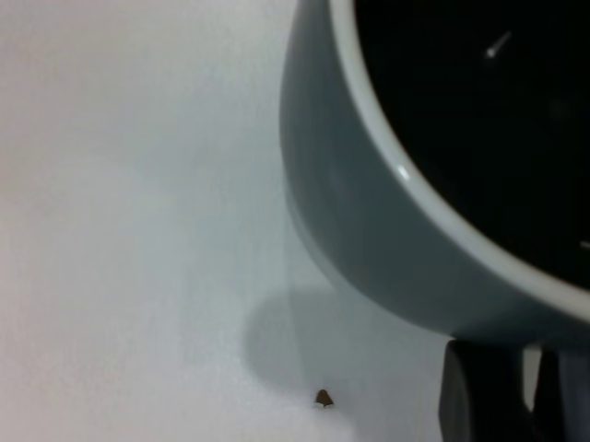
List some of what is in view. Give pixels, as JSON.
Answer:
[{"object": "coffee", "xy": [479, 121]}, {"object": "cup wall", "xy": [369, 203]}]

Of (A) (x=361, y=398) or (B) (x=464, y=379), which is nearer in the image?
(B) (x=464, y=379)

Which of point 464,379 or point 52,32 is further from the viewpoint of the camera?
point 52,32

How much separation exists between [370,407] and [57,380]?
0.084 metres

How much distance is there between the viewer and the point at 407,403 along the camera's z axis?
0.155 meters

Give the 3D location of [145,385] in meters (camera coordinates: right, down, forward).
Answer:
(-0.039, 0.043, 0.151)

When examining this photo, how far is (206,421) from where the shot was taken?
0.150 meters

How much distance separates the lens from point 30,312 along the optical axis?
152 mm

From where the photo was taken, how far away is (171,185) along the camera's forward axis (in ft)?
0.528

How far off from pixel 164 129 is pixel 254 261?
1.85 inches

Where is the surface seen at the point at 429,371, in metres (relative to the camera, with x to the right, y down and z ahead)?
(0.039, 0.041, 0.158)

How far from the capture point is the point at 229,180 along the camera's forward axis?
0.163 m

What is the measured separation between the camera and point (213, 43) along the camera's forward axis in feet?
0.557

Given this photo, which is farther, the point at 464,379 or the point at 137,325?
the point at 137,325

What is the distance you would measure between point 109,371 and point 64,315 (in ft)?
0.064

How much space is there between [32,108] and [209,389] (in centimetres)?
9.4

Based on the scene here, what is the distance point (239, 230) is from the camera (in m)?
0.160

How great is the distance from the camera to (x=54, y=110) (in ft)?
0.532
